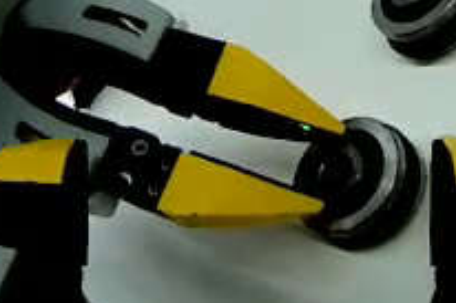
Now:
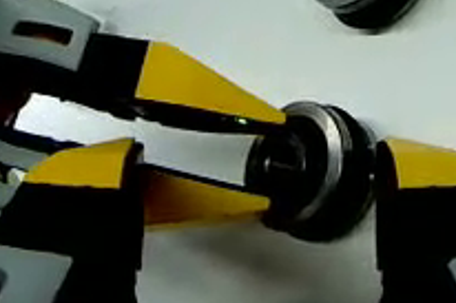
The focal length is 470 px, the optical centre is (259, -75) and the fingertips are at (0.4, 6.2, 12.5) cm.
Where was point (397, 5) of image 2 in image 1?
[450, 40]
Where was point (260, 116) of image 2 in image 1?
[323, 125]
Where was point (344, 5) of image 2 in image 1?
[402, 34]
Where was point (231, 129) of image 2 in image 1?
[289, 135]
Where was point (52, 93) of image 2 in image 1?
[107, 81]
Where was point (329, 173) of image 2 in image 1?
[382, 184]
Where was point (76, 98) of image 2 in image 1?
[131, 88]
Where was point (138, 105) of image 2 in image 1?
[204, 101]
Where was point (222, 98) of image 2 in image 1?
[291, 104]
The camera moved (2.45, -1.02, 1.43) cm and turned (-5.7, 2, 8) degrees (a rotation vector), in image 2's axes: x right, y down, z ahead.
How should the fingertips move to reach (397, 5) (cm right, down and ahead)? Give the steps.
In image 1: (450, 40)
Lens distortion: too large to triangulate
Depth by eye ≈ 14.4 cm
Right of the camera ≈ 4.4 cm
Down from the camera ≈ 2.6 cm
Offset = (right, down, depth) − fingertips = (4.4, 2.6, 14.4) − (0.4, 6.2, 12.5) = (4.0, -3.6, 1.9) cm
Would the fingertips close on that exact spot? no
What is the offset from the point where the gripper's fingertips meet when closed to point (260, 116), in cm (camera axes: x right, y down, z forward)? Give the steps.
In image 1: (323, 125)
Lens distortion: too large to triangulate
Depth by eye ≈ 13.1 cm
Right of the camera ≈ 0.0 cm
Down from the camera ≈ 5.7 cm
Offset = (right, down, depth) − fingertips = (0.0, 5.7, 13.1) − (0.4, 6.2, 12.5) = (-0.4, -0.5, 0.6) cm
Would the fingertips close on that exact spot? maybe
